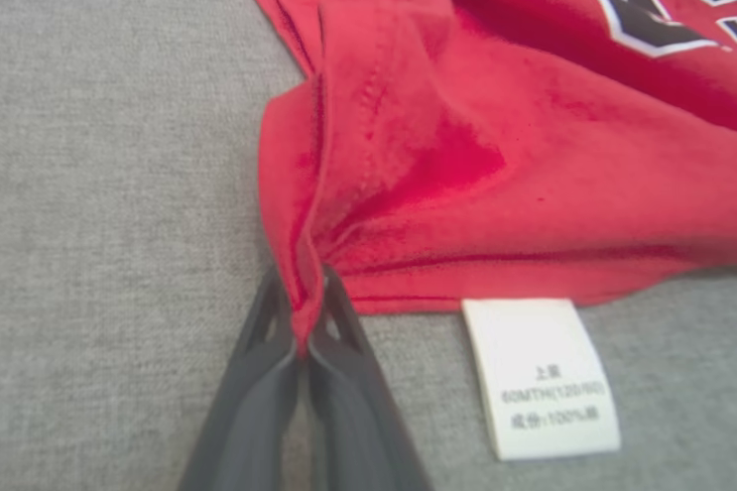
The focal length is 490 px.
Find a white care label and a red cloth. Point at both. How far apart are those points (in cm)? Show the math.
White care label: at (542, 376), depth ~ 9.7 cm
Red cloth: at (537, 143), depth ~ 13.6 cm
Gap across the image ~ 5.8 cm
Depth gap = 13.6 - 9.7 = 3.9 cm
Total distance = sqrt(gap across the image**2 + depth gap**2) = sqrt(5.8**2 + 3.9**2) = 7.0 cm
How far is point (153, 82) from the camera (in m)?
0.132
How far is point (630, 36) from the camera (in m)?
0.153
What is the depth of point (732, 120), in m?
0.151
